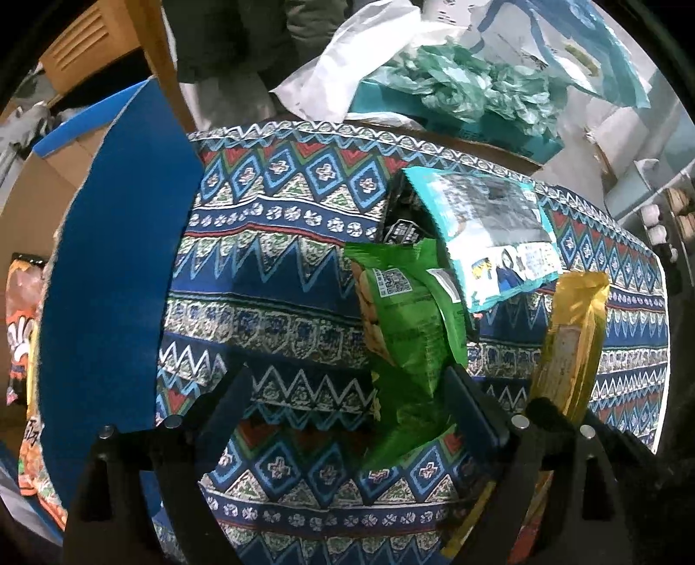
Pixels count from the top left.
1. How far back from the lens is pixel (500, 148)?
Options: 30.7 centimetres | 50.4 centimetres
30.7 centimetres
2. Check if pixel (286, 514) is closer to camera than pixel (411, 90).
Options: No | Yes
Yes
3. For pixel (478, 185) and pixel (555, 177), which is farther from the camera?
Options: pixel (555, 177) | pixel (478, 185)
pixel (555, 177)
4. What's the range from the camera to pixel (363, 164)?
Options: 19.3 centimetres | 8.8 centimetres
19.3 centimetres
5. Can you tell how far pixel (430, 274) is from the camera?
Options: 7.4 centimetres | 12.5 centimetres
12.5 centimetres
